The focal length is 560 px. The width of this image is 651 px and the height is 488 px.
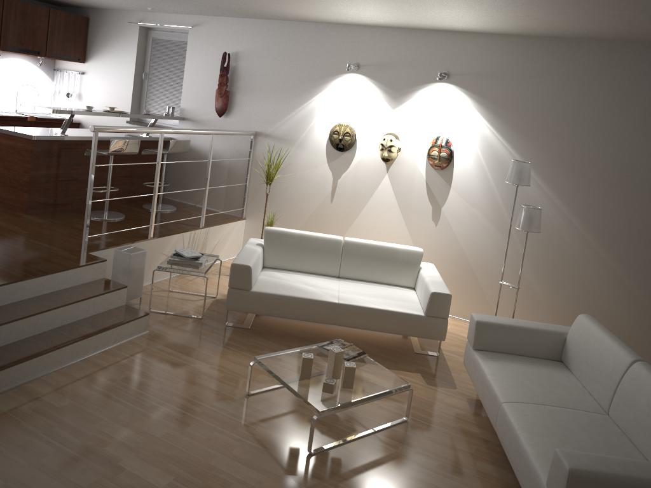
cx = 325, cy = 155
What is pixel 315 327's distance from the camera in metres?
4.82

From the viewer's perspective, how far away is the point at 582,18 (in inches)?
162

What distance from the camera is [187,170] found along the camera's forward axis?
7.02m

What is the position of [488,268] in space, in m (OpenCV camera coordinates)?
(1.58, 1.10, 5.38)

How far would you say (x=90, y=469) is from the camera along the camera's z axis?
2716 millimetres

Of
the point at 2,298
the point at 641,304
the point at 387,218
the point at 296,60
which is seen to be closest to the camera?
the point at 2,298

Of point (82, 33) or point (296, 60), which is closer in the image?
point (296, 60)

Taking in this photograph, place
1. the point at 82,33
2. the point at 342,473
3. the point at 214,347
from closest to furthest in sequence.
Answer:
the point at 342,473 < the point at 214,347 < the point at 82,33

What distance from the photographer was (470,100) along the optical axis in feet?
17.8

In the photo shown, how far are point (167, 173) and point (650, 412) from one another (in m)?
5.80

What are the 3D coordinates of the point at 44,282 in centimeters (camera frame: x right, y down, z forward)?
(-201, 91, 398)

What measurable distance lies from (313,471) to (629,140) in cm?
375

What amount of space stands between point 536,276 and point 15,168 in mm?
5161

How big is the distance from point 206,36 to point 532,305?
15.6 feet

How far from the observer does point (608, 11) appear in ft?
12.5

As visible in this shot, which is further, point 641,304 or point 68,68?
point 68,68

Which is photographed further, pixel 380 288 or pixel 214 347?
pixel 380 288

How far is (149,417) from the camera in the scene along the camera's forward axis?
3.21 meters

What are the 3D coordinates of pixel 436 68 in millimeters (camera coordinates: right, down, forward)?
(1110, -868, 5571)

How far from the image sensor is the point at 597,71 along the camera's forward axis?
492 centimetres

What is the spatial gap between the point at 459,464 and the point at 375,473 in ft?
1.72

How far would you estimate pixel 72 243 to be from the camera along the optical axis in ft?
15.7

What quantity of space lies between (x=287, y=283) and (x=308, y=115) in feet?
7.17
